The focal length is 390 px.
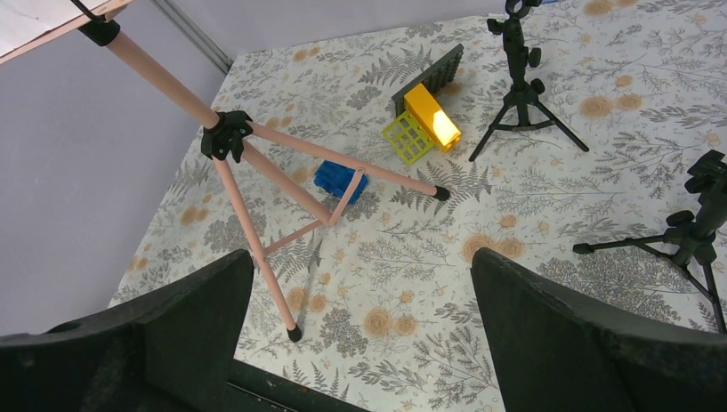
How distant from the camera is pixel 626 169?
48.8 centimetres

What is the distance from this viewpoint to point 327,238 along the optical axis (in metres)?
0.639

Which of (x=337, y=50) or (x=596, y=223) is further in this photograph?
(x=337, y=50)

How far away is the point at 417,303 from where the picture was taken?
524mm

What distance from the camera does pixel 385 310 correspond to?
541mm

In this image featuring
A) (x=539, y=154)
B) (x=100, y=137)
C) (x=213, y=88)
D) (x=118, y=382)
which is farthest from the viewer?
(x=213, y=88)

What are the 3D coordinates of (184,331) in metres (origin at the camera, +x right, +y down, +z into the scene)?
(-0.043, 0.030, 0.093)

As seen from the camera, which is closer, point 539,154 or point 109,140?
point 539,154

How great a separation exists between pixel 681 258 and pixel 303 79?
0.746m

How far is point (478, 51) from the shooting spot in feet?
2.251

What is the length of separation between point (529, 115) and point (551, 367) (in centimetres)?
56.8

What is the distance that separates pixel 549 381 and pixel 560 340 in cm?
1.2

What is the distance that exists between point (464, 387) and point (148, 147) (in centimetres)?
84.5

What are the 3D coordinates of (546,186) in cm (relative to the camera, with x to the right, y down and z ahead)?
(25.0, -2.7, 52.2)

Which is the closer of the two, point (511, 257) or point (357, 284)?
point (511, 257)

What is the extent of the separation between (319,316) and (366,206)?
0.189m

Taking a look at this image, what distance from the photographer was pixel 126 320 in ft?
0.254

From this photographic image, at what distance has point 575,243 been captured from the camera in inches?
18.68

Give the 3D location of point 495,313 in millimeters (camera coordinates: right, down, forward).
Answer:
(42, 34, 122)

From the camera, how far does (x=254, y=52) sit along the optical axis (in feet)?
3.323

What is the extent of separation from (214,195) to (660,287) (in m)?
0.763

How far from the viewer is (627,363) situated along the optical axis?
0.197 feet

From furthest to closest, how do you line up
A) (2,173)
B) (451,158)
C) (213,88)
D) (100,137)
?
(213,88) → (100,137) → (2,173) → (451,158)
